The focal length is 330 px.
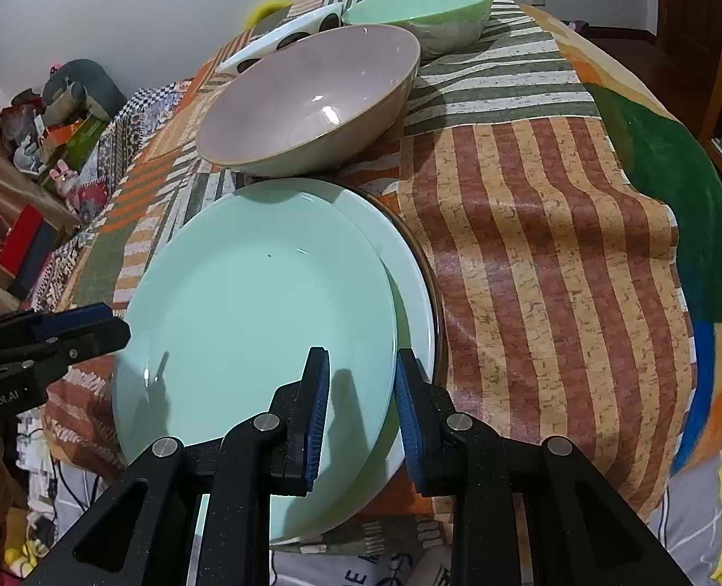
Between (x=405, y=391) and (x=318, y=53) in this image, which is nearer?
(x=405, y=391)

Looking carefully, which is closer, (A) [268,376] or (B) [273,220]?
(A) [268,376]

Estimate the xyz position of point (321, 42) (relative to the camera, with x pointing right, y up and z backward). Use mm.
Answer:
(-30, 194, -204)

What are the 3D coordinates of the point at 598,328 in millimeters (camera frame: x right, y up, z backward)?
(102, -16, -117)

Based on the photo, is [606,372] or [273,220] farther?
[273,220]

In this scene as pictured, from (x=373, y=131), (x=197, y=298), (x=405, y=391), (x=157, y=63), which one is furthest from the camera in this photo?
(x=157, y=63)

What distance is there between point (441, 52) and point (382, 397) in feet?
0.84

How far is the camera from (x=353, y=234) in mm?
142

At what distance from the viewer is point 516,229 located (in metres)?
0.14

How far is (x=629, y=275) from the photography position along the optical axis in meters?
0.12

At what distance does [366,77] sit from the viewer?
0.20m

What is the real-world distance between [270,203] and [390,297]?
91mm

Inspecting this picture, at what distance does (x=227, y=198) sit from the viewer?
0.19 m

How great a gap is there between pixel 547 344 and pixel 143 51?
1865 millimetres

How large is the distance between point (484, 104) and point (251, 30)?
0.77 metres

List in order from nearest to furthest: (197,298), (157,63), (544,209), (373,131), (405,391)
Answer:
1. (405,391)
2. (544,209)
3. (373,131)
4. (197,298)
5. (157,63)

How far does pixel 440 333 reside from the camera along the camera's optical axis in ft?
0.42

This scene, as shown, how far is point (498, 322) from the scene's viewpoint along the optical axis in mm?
135

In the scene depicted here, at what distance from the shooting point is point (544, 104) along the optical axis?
156mm

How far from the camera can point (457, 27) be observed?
184 mm

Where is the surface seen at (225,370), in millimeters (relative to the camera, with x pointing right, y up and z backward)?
(-68, -39, -155)

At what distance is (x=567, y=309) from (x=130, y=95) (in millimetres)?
1988

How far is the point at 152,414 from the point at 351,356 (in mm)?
130
